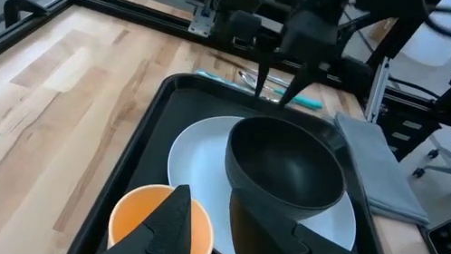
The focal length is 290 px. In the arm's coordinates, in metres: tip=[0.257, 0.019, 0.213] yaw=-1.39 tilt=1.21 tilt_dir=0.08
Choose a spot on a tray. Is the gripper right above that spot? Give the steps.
Tray: at (193, 98)
Where the gripper would land: below the image
Error right in the image ≈ 0.055 m
Error up in the image ≈ 0.397 m
Image right, in the arm's axes = (cos(yaw), sin(yaw)) = (cos(-1.39), sin(-1.39)) = (0.180, -0.984)
Image up, in the arm's axes = (-sin(yaw), cos(yaw)) = (0.984, 0.180)
Move = error right × image right + error up × image up = 0.055 × (0.180, -0.984) + 0.397 × (0.984, 0.180) = (0.401, 0.017) m
Target = tip + move = (0.257, 0.019) + (0.401, 0.017) = (0.658, 0.036) m
Distance to move = √(0.401² + 0.017²) = 0.401 m
Lined up (within 0.02 m)? 0.401 ≥ 0.02, so no
